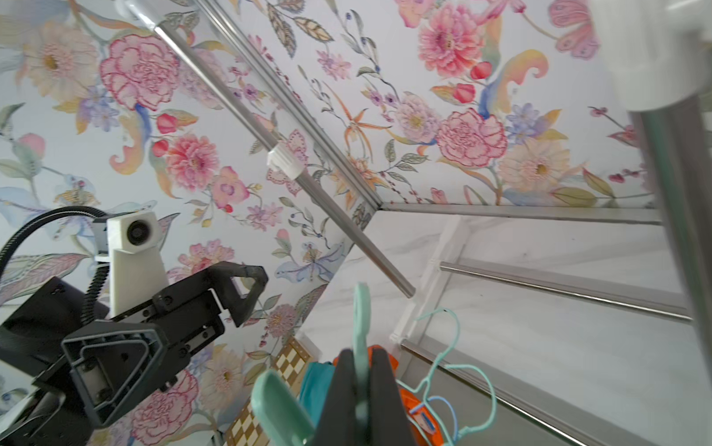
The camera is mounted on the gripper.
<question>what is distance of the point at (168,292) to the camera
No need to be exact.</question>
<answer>The distance between the lens and the point at (168,292) is 0.28 m.</answer>
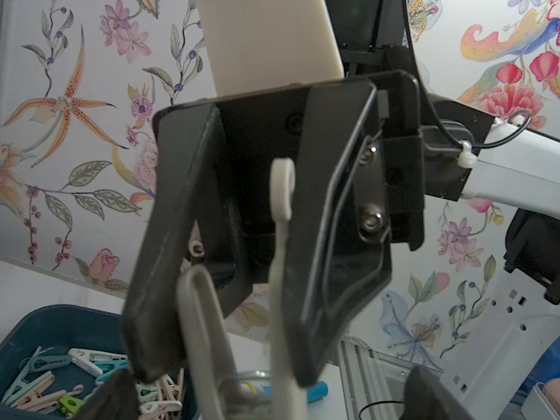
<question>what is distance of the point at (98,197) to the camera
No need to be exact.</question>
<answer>The distance between the lens and the point at (98,197) is 0.71 m.</answer>
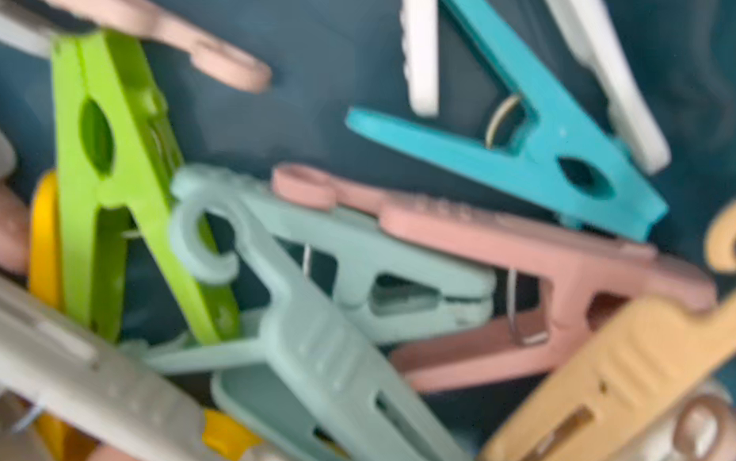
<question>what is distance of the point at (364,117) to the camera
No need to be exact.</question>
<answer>The distance between the lens and the point at (364,117) is 0.09 m.</answer>
